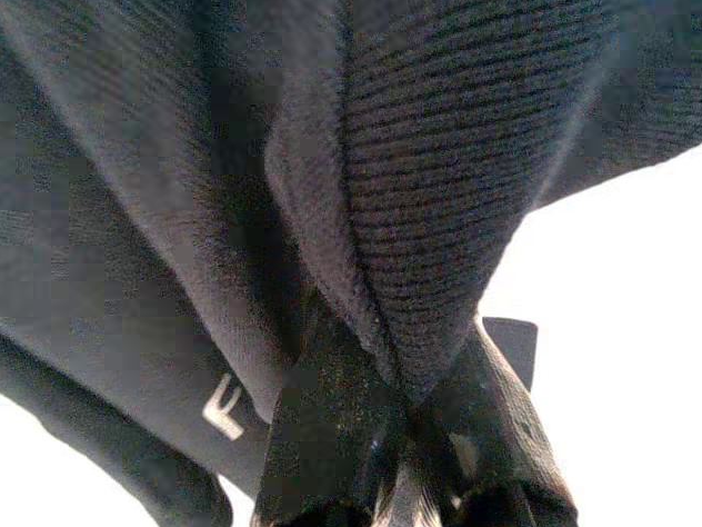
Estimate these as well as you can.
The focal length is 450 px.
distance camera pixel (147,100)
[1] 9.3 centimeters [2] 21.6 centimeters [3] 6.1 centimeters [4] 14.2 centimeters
3
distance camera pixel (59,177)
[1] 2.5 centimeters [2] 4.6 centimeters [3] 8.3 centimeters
3
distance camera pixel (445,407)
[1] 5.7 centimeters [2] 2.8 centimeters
1
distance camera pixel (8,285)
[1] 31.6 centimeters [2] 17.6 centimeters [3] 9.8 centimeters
3
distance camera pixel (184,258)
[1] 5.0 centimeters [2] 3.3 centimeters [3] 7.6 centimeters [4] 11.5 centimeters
3
